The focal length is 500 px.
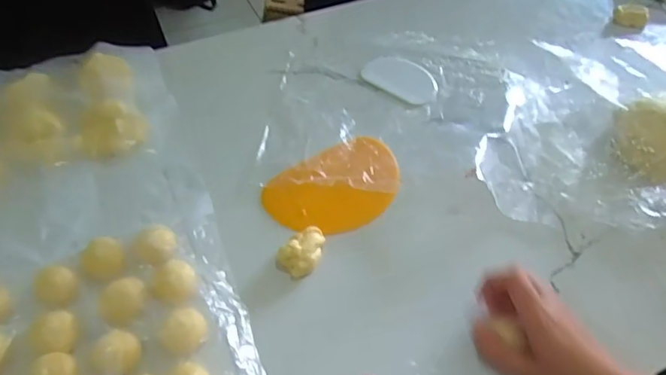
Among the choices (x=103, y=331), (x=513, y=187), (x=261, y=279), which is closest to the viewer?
(x=103, y=331)

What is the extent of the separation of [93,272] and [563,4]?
0.731m

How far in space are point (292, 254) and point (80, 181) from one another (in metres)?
0.233

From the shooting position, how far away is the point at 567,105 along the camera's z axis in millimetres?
568

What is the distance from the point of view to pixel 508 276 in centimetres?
40.9

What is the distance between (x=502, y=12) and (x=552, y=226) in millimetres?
388

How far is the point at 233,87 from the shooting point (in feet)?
1.980

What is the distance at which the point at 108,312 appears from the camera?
1.352 feet

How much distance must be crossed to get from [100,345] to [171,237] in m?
0.112

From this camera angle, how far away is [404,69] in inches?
25.71

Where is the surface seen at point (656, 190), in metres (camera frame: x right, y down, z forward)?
(0.316, 0.003, 0.491)

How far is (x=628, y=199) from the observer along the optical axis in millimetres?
490

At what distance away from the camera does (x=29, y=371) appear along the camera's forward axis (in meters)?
0.391

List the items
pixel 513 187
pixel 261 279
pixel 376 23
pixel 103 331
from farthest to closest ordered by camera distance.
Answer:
pixel 376 23 → pixel 513 187 → pixel 261 279 → pixel 103 331

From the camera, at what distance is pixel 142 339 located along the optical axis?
0.407 m

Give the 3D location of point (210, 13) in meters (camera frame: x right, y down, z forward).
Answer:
(-0.479, -0.675, 1.959)

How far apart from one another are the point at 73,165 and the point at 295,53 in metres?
0.301

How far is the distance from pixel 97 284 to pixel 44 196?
122mm

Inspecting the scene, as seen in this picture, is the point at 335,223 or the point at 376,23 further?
the point at 376,23

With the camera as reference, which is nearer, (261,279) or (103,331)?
(103,331)

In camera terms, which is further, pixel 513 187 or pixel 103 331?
pixel 513 187

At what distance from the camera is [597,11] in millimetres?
741

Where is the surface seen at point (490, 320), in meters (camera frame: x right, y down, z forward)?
(0.132, 0.111, 0.421)
